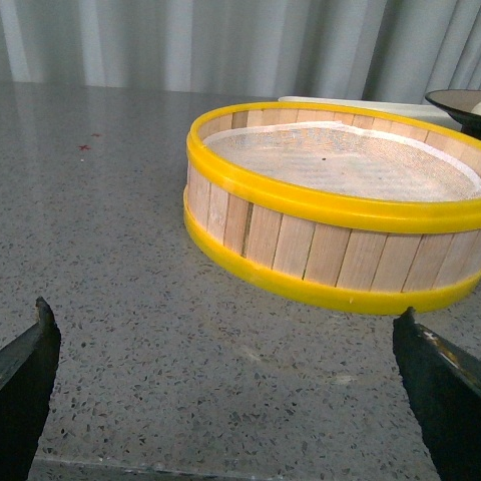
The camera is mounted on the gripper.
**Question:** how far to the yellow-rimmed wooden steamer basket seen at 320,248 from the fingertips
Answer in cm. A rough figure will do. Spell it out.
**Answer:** thirteen centimetres

